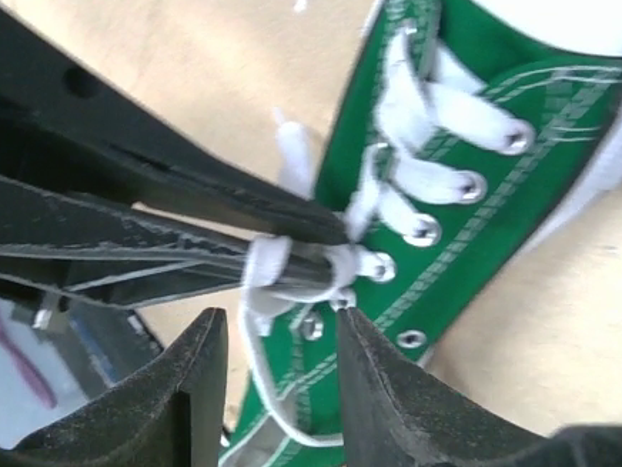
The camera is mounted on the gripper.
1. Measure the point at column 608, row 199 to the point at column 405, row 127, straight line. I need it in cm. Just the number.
6.8
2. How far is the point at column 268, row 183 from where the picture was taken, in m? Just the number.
0.171
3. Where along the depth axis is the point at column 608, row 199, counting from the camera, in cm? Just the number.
19.0
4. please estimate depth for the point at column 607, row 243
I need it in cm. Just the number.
19.3
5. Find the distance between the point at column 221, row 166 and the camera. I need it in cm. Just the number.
16.6
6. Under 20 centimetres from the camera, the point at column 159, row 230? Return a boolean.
true
